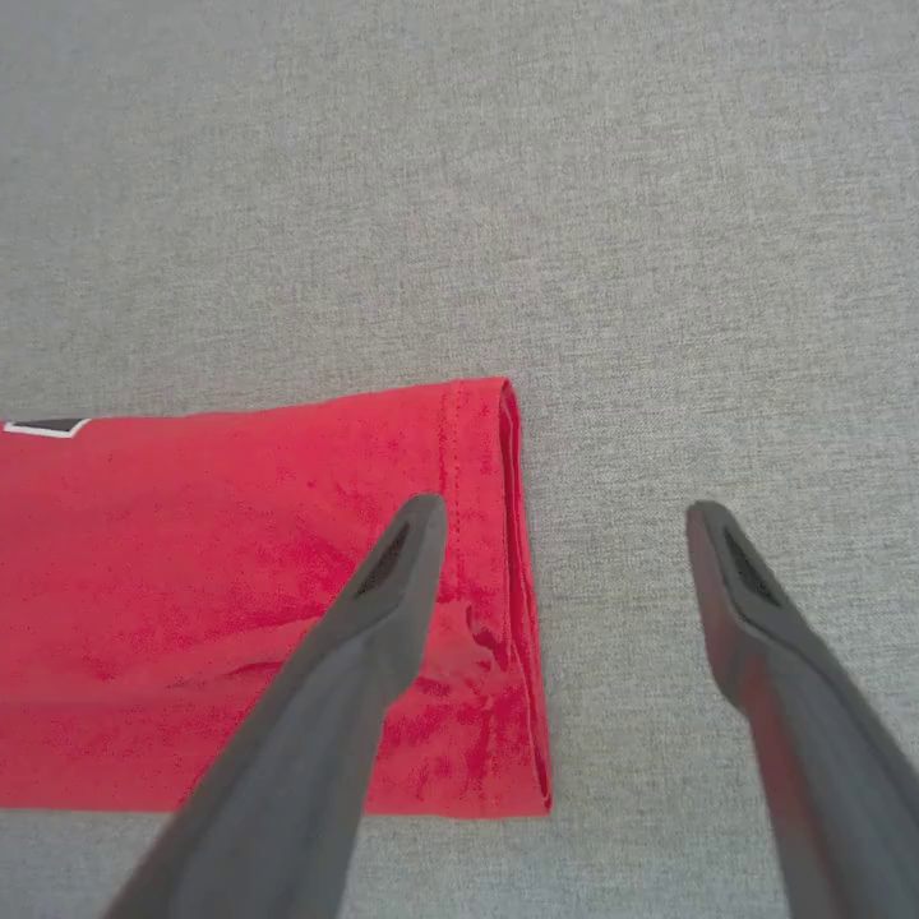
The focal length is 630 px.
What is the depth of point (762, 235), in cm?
18.9
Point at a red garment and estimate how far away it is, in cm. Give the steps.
Position in the image: (27, 597)
Endpoints: (108, 419), (139, 809)
Span in pixels = √((139 − 108)² + (809 − 419)²) = 391 px
Actual span ≈ 12.2 cm
Depth = focal length × actual span ÷ span in pixels = 630 × 12.2 ÷ 391 = 19.7 cm
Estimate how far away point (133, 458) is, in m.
0.197
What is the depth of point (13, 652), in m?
0.194
